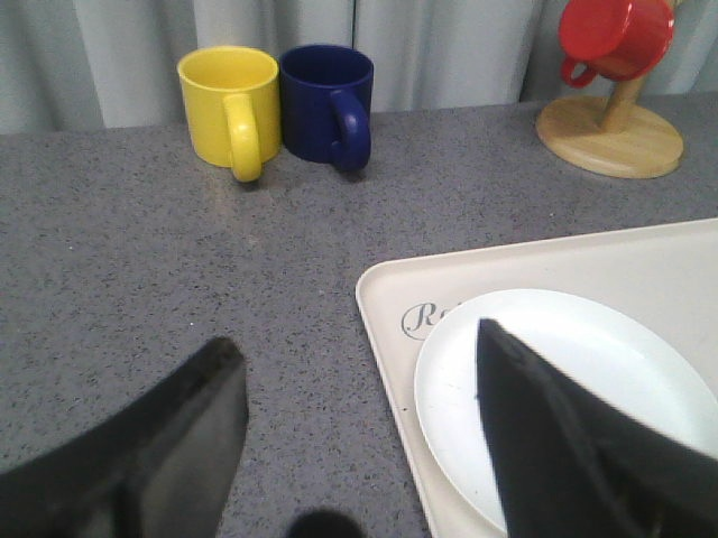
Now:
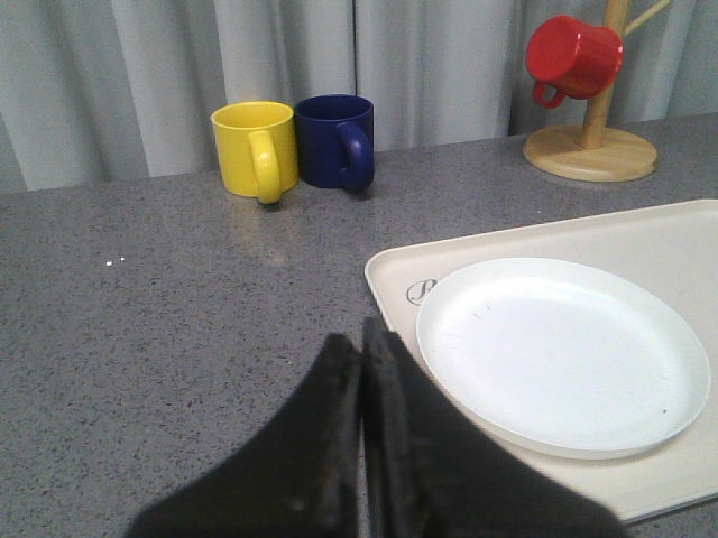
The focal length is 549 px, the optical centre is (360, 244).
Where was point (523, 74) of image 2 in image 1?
[544, 29]
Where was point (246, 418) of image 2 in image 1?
hidden
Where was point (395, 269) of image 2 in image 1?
[390, 288]
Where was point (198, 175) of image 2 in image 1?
[162, 130]
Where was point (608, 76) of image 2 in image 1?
[653, 58]
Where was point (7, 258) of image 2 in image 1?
out of view
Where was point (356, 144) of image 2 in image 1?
[351, 118]
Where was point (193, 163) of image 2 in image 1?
[157, 113]
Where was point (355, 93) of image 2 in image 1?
[351, 43]
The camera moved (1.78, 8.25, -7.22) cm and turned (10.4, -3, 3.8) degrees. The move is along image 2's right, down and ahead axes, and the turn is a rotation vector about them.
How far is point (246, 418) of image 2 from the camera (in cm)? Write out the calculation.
In image 1: hidden, so can't triangulate
Depth ≈ 34.8 cm
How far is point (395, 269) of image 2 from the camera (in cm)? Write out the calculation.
In image 1: (390, 288)
Lens distortion: small
With the camera's turn undone = (390, 288) rotated by (-10.4, 3, -3.8) degrees = (427, 388)
Parallax in y = 388 − 269 = 119 px
Pixels from centre = 388 − 244 = 144 px
Depth = (focal length × move down − pixels from centre × move ahead) ÷ parallax = (549 × 8.25 − 144 × (-7.22)) ÷ 119 = (4529.25 − (-1039.68)) ÷ 119 = 5568.93 ÷ 119 = 46.8 cm
